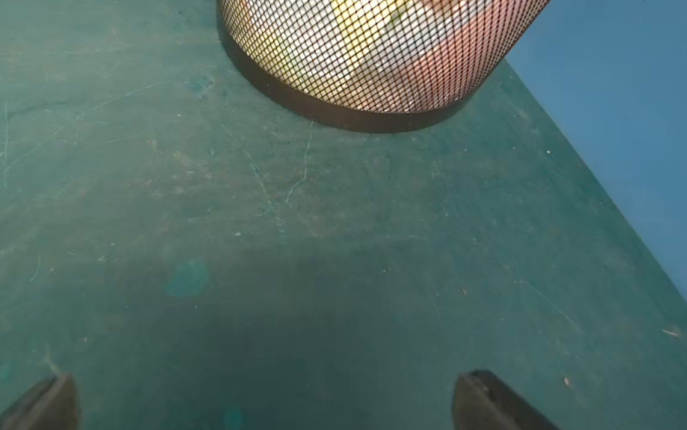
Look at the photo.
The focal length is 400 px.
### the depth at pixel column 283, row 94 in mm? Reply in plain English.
232 millimetres, roughly.

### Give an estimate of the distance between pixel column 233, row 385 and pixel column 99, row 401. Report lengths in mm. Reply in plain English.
Somewhere around 50 millimetres.

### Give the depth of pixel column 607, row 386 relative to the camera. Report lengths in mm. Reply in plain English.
Pixel column 607, row 386 sits about 209 millimetres away.

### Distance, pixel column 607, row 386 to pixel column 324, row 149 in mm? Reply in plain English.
approx 160 millimetres

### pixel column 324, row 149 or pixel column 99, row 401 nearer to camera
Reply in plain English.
That's pixel column 99, row 401.

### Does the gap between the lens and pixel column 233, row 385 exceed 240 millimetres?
No

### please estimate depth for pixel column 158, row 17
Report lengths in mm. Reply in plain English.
Its depth is about 247 millimetres.

